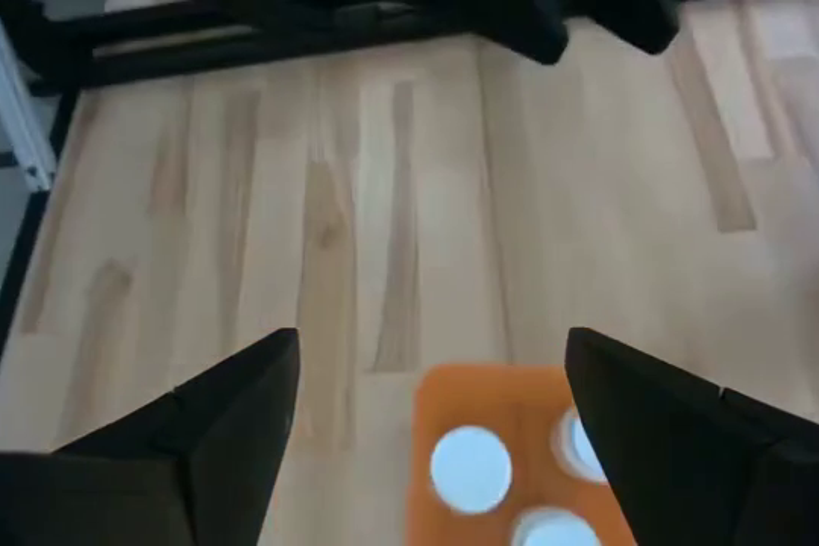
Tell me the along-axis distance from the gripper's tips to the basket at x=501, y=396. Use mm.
About 159 mm, forward only.

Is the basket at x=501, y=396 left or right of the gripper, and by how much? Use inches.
Looks like 2.0 in to the right.

